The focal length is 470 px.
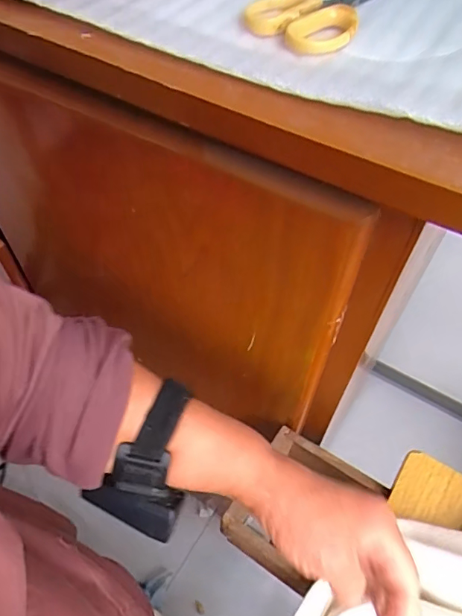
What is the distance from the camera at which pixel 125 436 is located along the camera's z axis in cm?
28.3

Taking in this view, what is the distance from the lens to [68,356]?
272 mm

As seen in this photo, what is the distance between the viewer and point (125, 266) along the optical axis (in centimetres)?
46.2

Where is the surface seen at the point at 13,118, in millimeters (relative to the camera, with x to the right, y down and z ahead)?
(-177, -155, 383)

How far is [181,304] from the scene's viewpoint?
0.466m

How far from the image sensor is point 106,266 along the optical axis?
0.475 metres

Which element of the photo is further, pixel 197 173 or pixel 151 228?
pixel 151 228

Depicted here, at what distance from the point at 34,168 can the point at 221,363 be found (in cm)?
25.6

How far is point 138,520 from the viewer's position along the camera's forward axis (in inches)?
12.59

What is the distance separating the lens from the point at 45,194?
41.8 cm

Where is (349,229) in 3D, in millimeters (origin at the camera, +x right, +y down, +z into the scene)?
(67, -44, 271)

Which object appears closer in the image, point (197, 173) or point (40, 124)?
point (197, 173)

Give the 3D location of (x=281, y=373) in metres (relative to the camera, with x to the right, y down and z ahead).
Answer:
(0.045, 0.060, 0.429)

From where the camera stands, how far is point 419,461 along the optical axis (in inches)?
17.65

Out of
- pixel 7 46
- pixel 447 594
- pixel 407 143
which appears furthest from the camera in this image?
pixel 447 594

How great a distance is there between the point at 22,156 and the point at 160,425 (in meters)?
0.275

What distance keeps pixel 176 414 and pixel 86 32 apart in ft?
0.774

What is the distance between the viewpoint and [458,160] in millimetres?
212

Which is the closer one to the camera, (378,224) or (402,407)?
(378,224)

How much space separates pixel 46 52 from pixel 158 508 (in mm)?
297

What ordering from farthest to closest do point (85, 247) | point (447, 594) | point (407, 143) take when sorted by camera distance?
point (85, 247)
point (447, 594)
point (407, 143)

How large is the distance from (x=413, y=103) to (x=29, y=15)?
0.761ft

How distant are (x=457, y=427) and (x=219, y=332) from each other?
3.442 feet
